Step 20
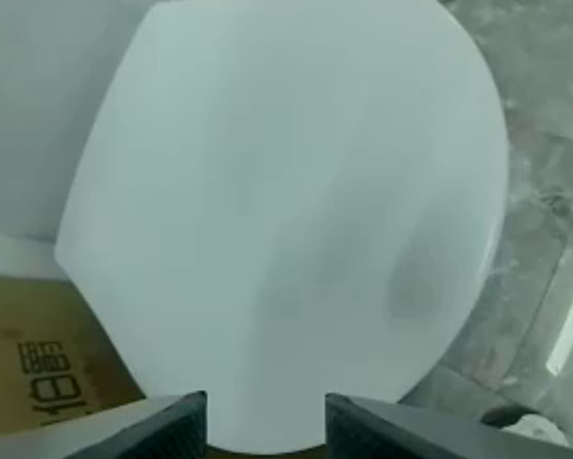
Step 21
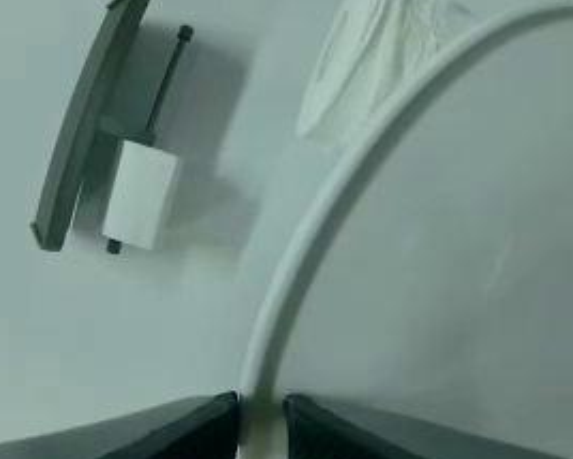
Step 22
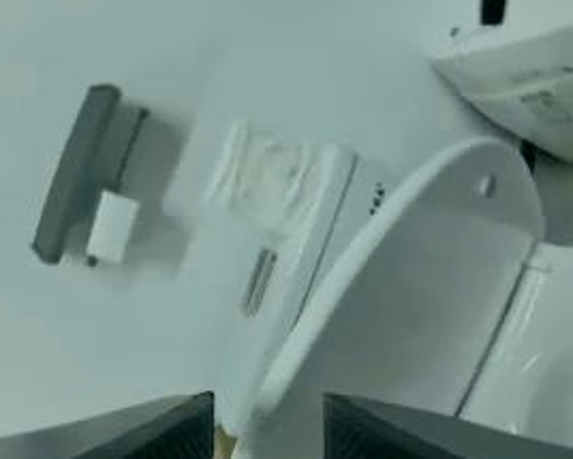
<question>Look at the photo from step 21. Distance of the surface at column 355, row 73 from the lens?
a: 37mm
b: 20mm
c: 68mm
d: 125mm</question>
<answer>d</answer>
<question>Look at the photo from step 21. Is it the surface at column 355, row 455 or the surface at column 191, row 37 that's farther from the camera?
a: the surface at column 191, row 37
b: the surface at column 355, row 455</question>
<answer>a</answer>
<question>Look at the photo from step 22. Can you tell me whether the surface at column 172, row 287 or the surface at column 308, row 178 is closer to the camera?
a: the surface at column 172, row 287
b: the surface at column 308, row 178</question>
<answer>b</answer>
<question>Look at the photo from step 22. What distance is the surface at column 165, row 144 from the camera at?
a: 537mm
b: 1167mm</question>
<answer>a</answer>
